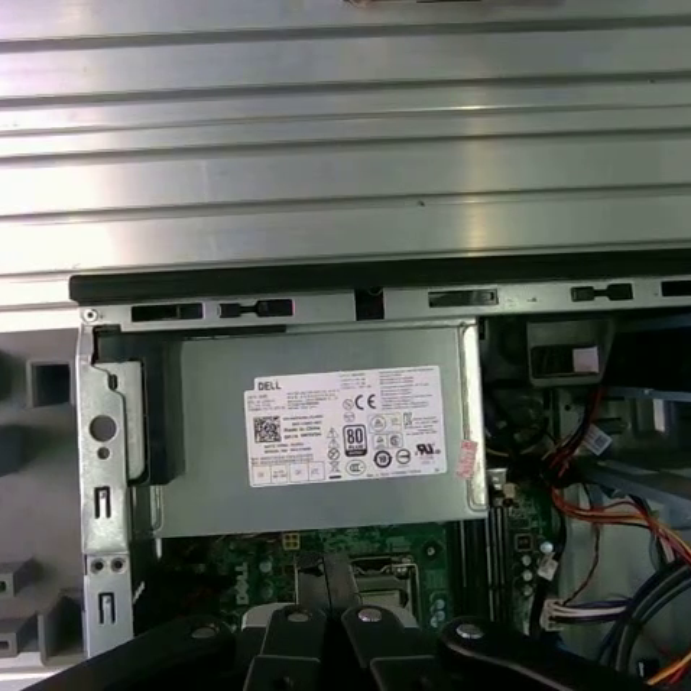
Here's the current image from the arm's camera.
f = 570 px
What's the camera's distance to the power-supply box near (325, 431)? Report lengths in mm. The depth is 222 millimetres.
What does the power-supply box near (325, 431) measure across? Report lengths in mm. Close to 74 millimetres.
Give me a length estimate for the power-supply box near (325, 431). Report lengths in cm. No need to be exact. close to 11 centimetres
